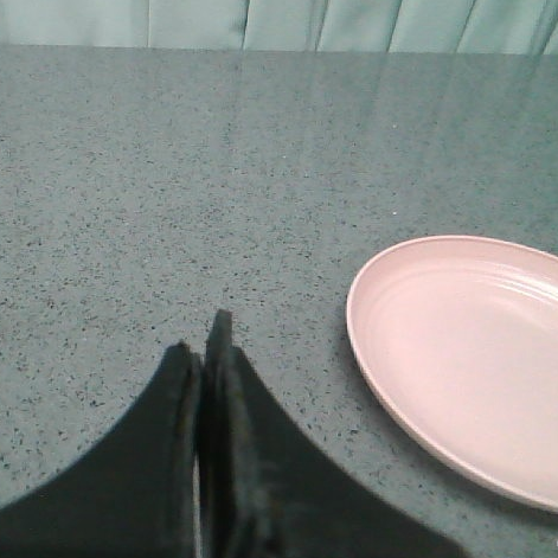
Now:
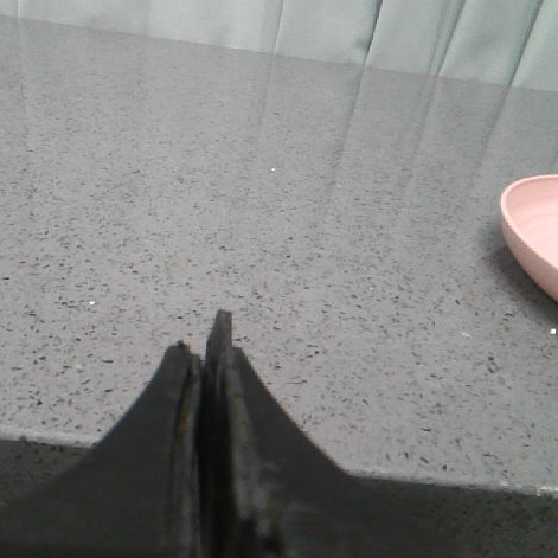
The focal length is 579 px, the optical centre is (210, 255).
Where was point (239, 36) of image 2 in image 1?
[109, 32]
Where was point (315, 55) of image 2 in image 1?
[192, 43]
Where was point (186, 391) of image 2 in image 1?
on the gripper
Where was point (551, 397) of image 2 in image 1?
hidden
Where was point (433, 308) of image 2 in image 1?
hidden
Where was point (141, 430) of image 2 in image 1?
on the gripper
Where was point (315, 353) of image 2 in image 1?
hidden
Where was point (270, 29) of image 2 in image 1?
[140, 22]
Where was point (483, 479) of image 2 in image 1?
out of view
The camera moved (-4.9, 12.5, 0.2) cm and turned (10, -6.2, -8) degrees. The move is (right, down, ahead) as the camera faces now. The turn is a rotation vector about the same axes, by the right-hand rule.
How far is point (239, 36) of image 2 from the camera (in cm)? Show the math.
Same point in image 1: (109, 32)
Lens distortion: small
With the camera's turn undone = (109, 32) rotated by (-10, 6.2, 8) degrees = (199, 136)
Parallax in y = 136 - 36 = 100 px
Pixels from centre = 136 - 255 = -119 px
Depth = (focal length * move down - pixels from centre * move ahead) / parallax = (579 * 12.5 - (-119) * 0.2) / 100 = (7237.5 - (-23.8)) / 100 = 7261.3 / 100 = 72.6 cm
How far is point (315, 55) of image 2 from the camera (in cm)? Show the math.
Same point in image 1: (192, 43)
Lens distortion: small
With the camera's turn undone = (192, 43) rotated by (-10, 6.2, 8) degrees = (276, 155)
Parallax in y = 155 - 55 = 100 px
Pixels from centre = 155 - 255 = -100 px
Depth = (focal length * move down - pixels from centre * move ahead) / parallax = (579 * 12.5 - (-100) * 0.2) / 100 = (7237.5 - (-20)) / 100 = 7257.5 / 100 = 72.6 cm
